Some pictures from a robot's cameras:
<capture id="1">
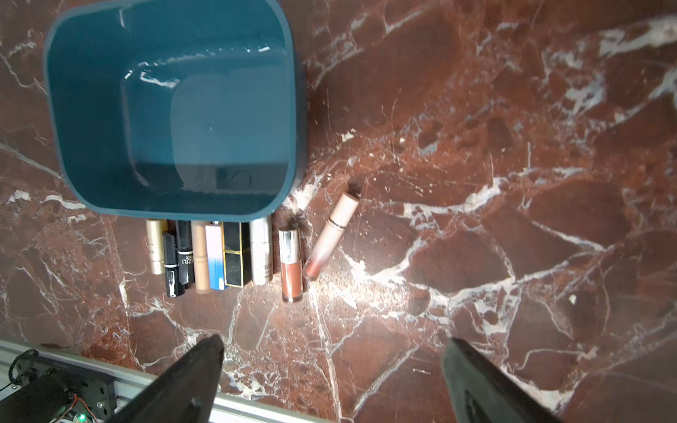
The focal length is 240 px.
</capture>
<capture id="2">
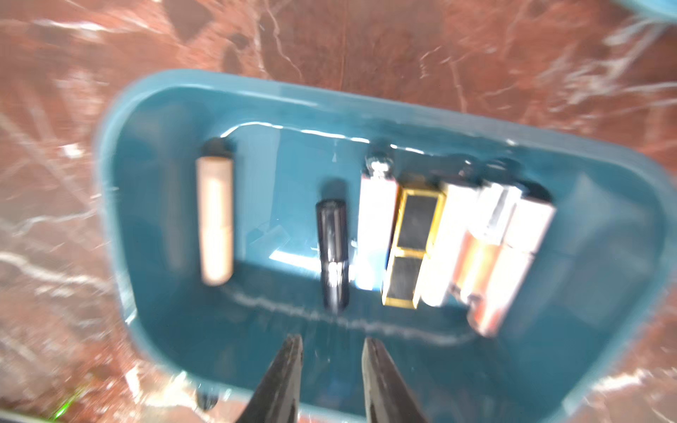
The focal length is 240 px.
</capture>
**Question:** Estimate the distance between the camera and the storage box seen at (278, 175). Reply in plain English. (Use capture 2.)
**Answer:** It's roughly 16.3 centimeters from the lens.

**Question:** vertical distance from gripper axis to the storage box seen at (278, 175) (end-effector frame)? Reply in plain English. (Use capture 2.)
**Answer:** The storage box seen at (278, 175) is 3.6 centimeters up.

